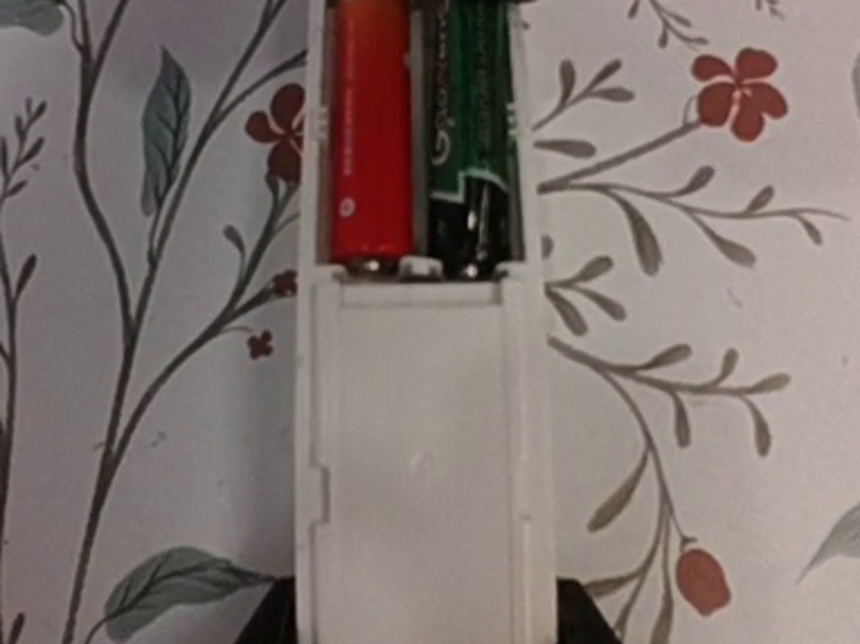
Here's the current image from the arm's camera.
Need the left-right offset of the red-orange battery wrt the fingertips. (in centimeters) 0.7 left
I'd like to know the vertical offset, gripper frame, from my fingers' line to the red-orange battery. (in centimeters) 6.3 up
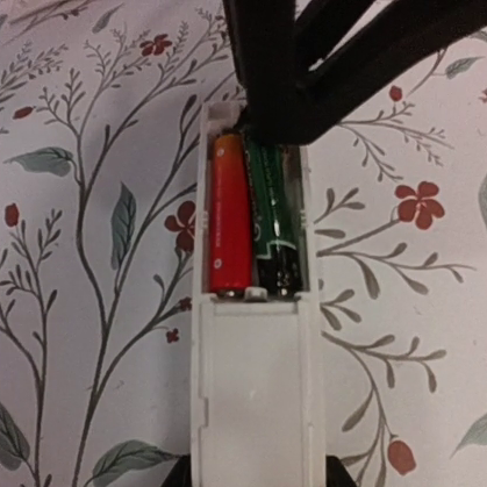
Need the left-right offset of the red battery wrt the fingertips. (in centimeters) 0.7 left
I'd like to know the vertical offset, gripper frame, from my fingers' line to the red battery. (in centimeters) 6.0 up
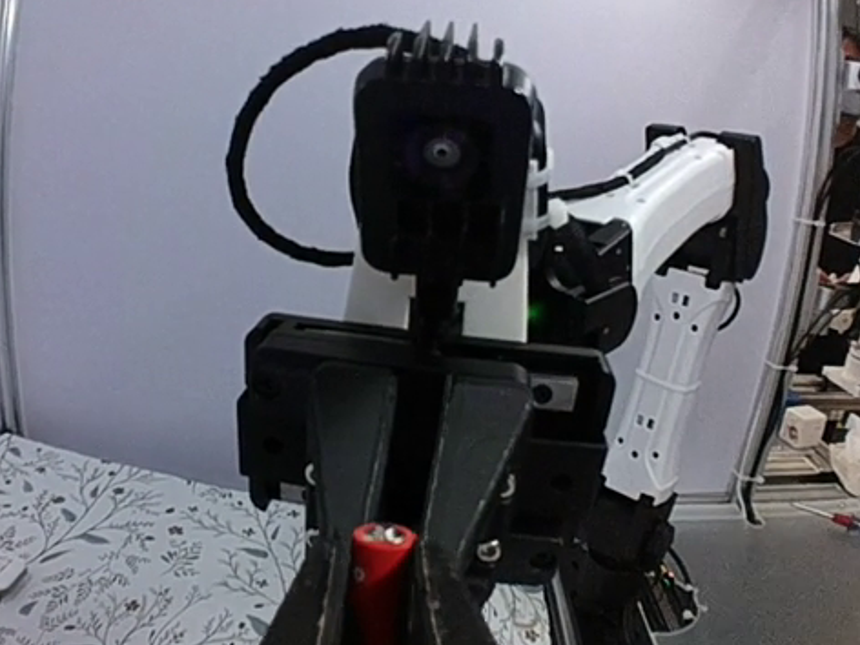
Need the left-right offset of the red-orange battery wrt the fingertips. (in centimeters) 0.1 right
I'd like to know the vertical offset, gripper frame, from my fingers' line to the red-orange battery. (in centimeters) 0.9 up
